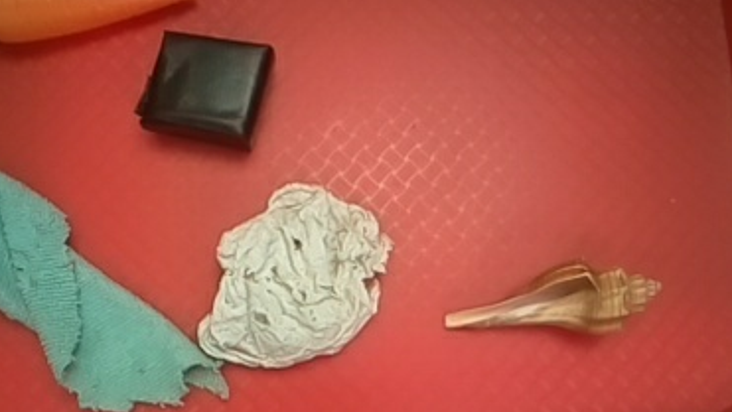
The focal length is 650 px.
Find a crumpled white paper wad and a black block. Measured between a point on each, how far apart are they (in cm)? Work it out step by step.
Crumpled white paper wad: at (300, 276), depth ≈ 26.6 cm
Black block: at (208, 91), depth ≈ 27.5 cm
Gap in the image plane ≈ 8.9 cm
Depth gap = 27.5 − 26.6 = 0.9 cm
Distance = √(gap in the image plane² + depth gap²) = √(8.9² + 0.9²) = 8.9 cm
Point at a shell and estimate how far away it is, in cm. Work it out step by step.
Pixel: (565, 300)
Opposite edges: (551, 326), (553, 271)
Span in pixels = √((553 − 551)² + (326 − 271)²) = 55 px
Physical span ≈ 2.3 cm
Distance = focal length × physical span / span in pixels = 650 × 2.3 / 55 = 27.2 cm
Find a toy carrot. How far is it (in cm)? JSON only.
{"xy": [66, 2], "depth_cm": 28.5}
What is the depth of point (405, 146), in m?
0.29
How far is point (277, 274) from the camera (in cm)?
26.5
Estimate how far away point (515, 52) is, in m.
0.30
